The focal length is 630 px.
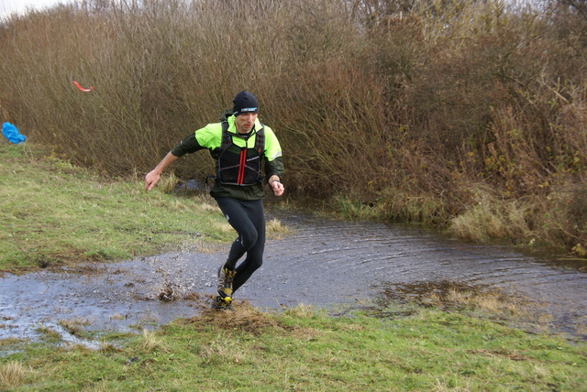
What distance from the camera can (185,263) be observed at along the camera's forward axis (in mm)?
8633

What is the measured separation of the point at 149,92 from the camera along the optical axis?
18984 millimetres

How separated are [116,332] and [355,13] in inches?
683

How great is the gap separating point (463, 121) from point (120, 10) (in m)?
11.1

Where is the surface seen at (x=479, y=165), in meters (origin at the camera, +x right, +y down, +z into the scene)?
(4.43, -0.73, 14.91)

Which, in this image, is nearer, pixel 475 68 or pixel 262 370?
pixel 262 370

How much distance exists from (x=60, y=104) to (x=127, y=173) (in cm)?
375

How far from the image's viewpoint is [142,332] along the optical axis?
5484 millimetres

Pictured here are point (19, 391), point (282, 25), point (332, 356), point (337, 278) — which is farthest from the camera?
point (282, 25)

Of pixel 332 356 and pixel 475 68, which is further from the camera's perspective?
pixel 475 68

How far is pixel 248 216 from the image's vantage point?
246 inches

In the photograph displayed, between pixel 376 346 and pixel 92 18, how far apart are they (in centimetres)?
1962

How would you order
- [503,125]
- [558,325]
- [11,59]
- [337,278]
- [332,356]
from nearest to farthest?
1. [332,356]
2. [558,325]
3. [337,278]
4. [503,125]
5. [11,59]

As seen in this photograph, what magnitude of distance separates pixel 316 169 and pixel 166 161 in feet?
39.5

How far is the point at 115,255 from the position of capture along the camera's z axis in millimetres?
8625

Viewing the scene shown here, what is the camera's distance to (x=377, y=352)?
5.04 m

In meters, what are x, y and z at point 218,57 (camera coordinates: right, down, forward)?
(-2.13, -3.97, 17.84)

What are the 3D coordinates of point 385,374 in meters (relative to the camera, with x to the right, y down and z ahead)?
(0.67, 1.29, 4.54)

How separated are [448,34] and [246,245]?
44.8 feet

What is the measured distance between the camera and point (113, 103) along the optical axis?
18.6m

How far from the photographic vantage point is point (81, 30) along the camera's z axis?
20.7 metres

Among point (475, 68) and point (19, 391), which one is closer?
point (19, 391)

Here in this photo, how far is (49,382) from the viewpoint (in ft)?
13.9
